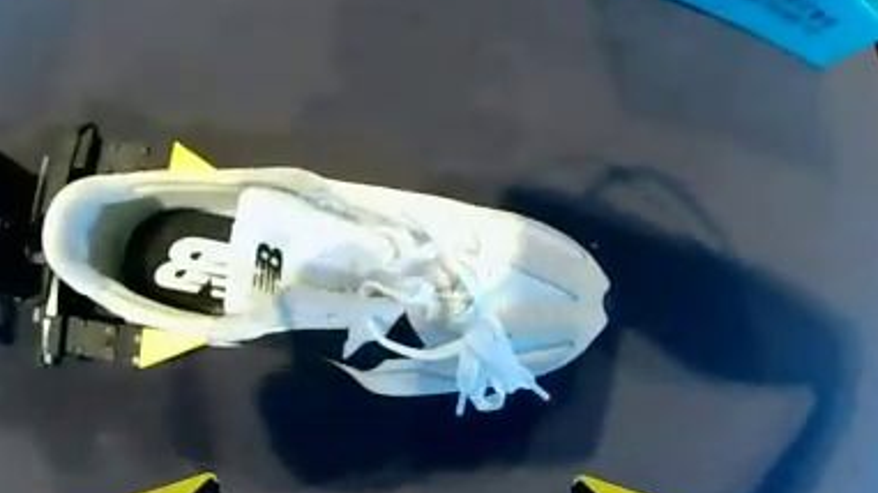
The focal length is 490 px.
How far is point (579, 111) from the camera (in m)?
0.314
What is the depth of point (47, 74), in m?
0.255
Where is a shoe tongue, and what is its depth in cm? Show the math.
Position in the image: (300, 254)
Endpoints: (230, 248), (367, 272)
Span in pixels = √((367 − 230)² + (272 − 248)²) = 139 px
Real span ≈ 5.6 cm
Distance = focal length × real span / span in pixels = 490 × 5.6 / 139 = 19.7 cm
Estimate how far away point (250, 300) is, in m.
0.186
